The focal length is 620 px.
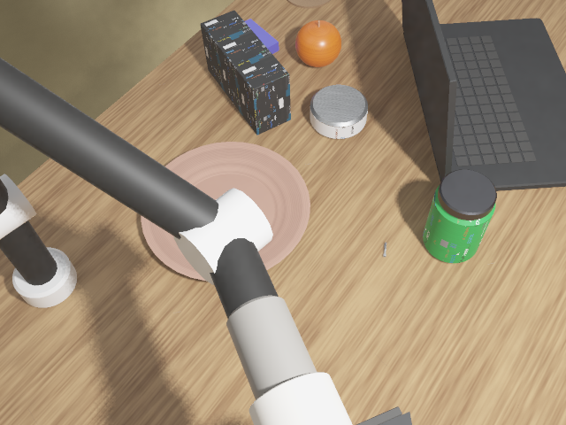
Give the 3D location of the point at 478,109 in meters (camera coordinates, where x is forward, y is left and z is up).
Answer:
(0.930, -0.291, 0.154)

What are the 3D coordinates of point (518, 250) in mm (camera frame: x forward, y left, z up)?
(808, -306, -49)

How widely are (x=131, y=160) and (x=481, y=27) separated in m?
0.77

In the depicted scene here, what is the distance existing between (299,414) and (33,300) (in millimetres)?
483

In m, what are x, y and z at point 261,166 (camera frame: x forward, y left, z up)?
(0.885, 0.031, 0.066)

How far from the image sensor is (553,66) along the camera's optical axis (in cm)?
97.7

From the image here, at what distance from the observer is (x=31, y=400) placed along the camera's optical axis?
0.72m

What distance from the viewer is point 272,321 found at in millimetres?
441

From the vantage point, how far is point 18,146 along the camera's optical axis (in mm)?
2082

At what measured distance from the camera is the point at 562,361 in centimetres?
72.3

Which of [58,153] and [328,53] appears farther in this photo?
[328,53]

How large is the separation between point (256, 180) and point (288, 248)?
0.13 m

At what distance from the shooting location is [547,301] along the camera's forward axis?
0.77 meters

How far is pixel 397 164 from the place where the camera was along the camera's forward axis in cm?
89.3

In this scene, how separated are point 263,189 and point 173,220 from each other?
1.317ft

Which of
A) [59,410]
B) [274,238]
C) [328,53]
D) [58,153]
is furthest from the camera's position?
[328,53]

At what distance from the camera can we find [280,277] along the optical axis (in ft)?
2.61

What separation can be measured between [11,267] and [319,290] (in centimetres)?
40.4

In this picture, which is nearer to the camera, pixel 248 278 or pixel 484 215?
pixel 248 278

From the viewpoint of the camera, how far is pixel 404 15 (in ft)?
3.25

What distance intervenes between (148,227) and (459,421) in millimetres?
451

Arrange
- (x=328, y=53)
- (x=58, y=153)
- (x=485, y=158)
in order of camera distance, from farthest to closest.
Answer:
(x=328, y=53)
(x=485, y=158)
(x=58, y=153)
